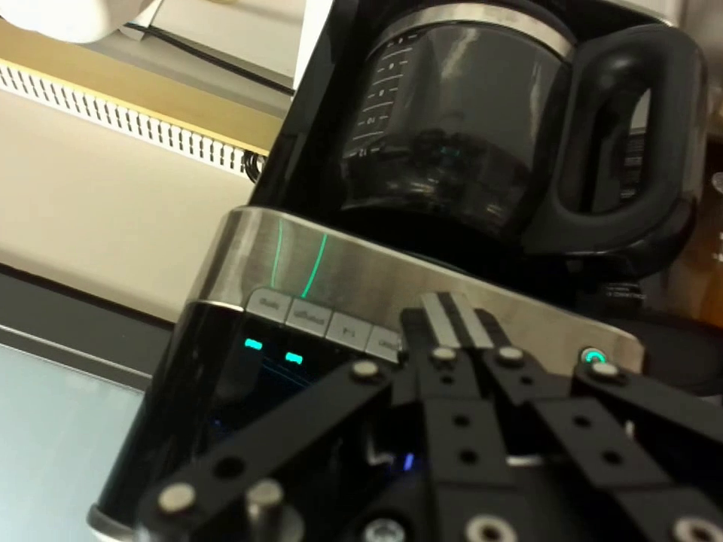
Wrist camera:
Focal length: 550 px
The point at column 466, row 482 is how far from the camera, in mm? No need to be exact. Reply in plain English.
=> Somewhere near 82 millimeters.
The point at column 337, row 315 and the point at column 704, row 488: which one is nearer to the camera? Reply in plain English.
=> I'd say the point at column 704, row 488.
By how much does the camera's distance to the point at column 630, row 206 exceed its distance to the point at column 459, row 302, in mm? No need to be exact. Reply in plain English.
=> 73 millimeters more distance.
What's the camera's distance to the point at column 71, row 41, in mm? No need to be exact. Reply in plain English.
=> 384 millimeters, roughly.
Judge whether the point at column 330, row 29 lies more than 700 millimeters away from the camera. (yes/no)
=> No
